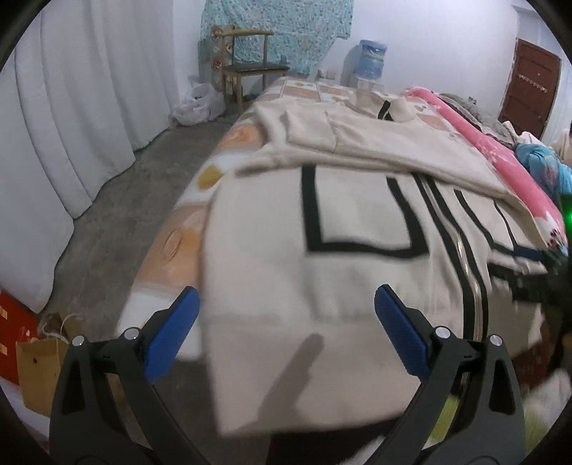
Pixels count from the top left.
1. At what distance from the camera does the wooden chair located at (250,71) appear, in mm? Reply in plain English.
1174 mm.
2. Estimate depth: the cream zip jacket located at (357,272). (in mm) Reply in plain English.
Approximately 166 mm.
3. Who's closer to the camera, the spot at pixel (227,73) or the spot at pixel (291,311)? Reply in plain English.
Going with the spot at pixel (291,311).
